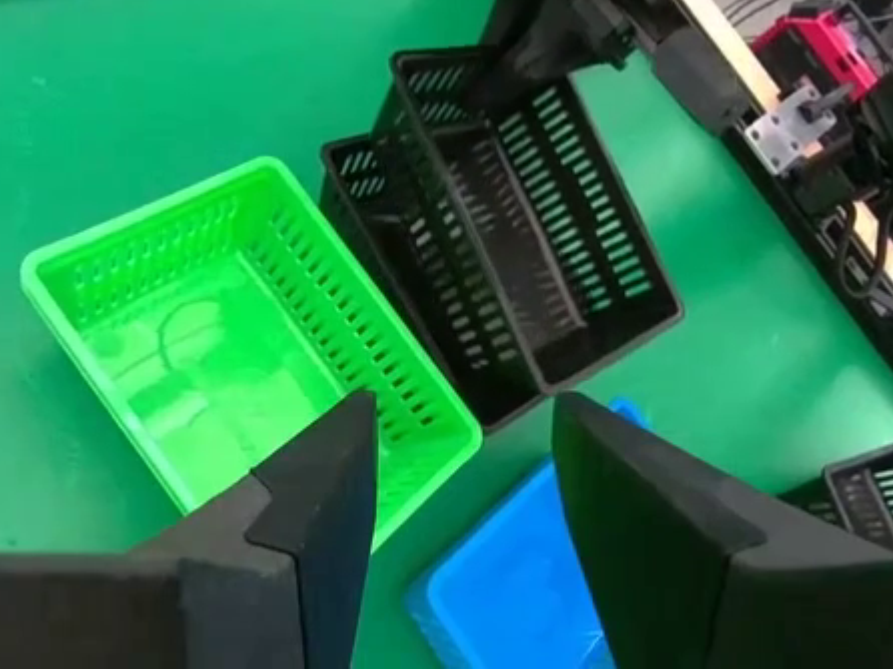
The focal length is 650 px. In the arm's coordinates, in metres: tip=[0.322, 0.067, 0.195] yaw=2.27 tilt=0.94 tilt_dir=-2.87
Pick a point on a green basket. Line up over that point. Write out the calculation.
Green basket: pixel (251, 339)
Spot straight below the gripper: (192, 557)
Gap right in the image ≈ 0.011 m
Gap up in the image ≈ 0.095 m
Image right, in the arm's axes = (cos(yaw), sin(yaw)) = (cos(2.27), sin(2.27)) = (-0.644, 0.765)
Image up, in the arm's axes = (-sin(yaw), cos(yaw)) = (-0.765, -0.644)
Move = gap right · image right + gap up · image up = 0.011 · (-0.644, 0.765) + 0.095 · (-0.765, -0.644) = (-0.080, -0.053) m
New position = tip + move = (0.322, 0.067) + (-0.080, -0.053) = (0.242, 0.014) m
Distance to move = √((-0.080)² + (-0.053)²) = 0.096 m
Lined up before moving (within 0.02 m)? 0.096 ≥ 0.02, so no
